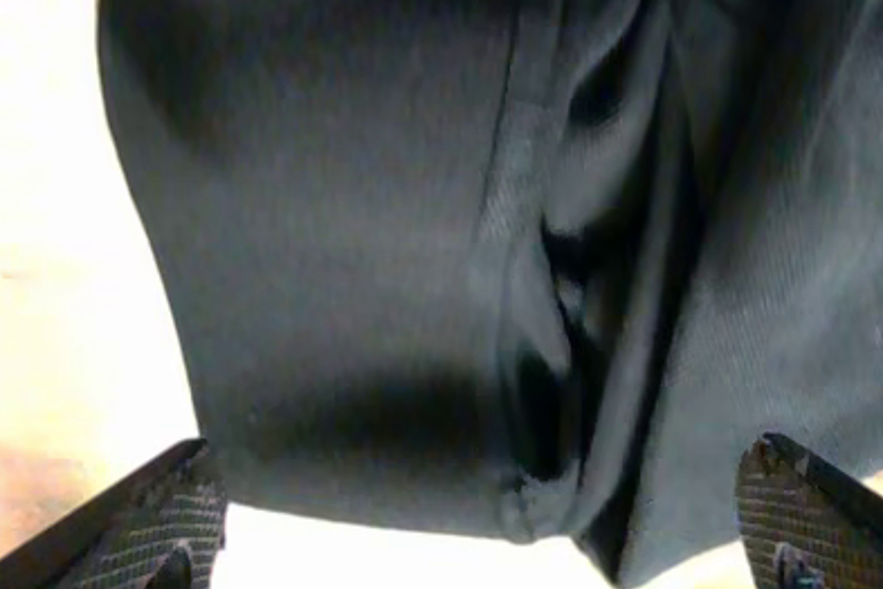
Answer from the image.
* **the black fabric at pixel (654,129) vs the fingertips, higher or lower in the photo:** higher
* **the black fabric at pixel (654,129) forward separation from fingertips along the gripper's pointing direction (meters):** 0.060
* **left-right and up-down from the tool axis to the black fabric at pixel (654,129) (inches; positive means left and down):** [-1.3, -1.0]
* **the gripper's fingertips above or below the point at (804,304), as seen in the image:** below
